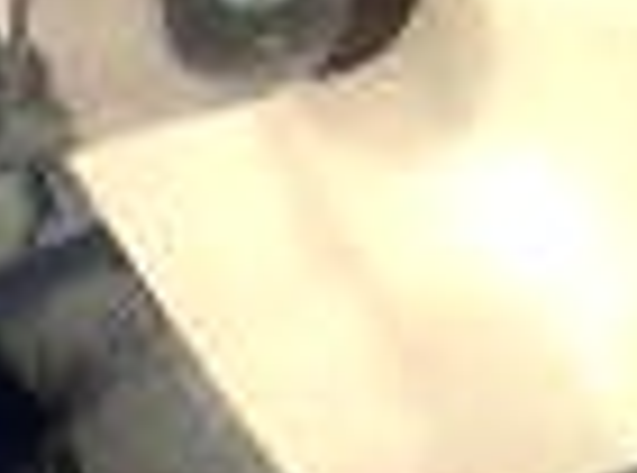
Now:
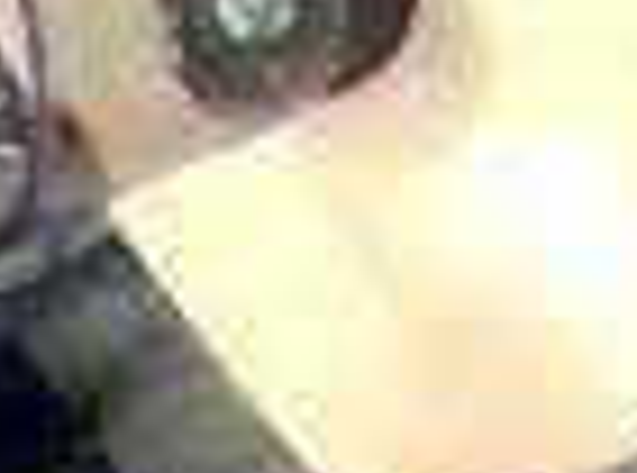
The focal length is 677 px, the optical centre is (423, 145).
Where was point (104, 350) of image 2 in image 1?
[74, 347]
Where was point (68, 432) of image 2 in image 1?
[33, 428]
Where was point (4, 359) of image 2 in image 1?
out of view
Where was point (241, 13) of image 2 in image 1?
out of view
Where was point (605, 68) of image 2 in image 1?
[608, 67]
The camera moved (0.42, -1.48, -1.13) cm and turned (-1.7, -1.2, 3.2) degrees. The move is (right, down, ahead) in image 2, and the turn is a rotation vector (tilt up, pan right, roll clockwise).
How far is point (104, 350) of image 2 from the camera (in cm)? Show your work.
In image 1: (74, 347)
Lens distortion: too large to triangulate
Depth by eye ≈ 166.0 cm
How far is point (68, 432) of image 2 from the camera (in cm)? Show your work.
In image 1: (33, 428)
Lens distortion: too large to triangulate
Depth by eye ≈ 180.7 cm
